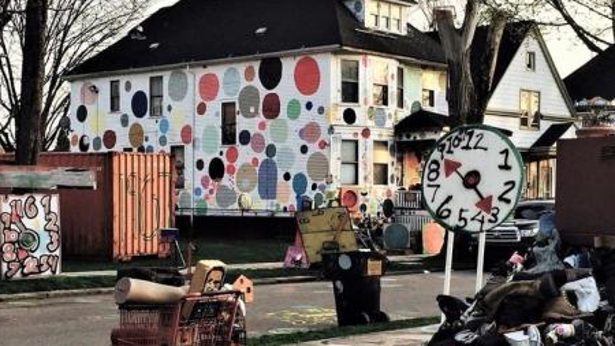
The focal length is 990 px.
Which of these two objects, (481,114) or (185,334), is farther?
(481,114)

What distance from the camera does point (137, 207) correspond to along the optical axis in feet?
88.5

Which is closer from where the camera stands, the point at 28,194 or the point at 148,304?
the point at 148,304

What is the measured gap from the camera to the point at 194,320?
23.7 feet

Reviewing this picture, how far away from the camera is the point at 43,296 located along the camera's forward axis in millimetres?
19334

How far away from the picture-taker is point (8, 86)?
1507 inches

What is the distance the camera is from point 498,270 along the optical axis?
7.83 metres

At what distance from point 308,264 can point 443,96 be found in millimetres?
19450

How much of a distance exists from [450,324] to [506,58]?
129ft

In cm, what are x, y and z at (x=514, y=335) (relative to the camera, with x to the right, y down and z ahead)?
(131, 103, 625)

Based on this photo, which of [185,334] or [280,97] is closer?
[185,334]

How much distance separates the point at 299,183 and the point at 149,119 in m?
9.05

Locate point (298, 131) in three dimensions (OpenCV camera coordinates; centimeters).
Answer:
(-34, -159, 3863)

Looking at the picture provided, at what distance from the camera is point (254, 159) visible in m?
39.7

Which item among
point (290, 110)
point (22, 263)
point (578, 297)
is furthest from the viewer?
point (290, 110)

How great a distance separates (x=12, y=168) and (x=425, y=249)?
565 inches

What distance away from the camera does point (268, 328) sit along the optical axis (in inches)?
577

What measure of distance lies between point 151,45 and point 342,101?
11.6 meters

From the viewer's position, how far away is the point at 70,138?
156 feet

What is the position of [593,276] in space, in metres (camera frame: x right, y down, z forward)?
(2.05, 0.74, 7.07)

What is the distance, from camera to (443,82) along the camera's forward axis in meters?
42.5

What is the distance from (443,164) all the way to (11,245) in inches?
556

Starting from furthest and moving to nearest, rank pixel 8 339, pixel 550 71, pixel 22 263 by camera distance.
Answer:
1. pixel 550 71
2. pixel 22 263
3. pixel 8 339
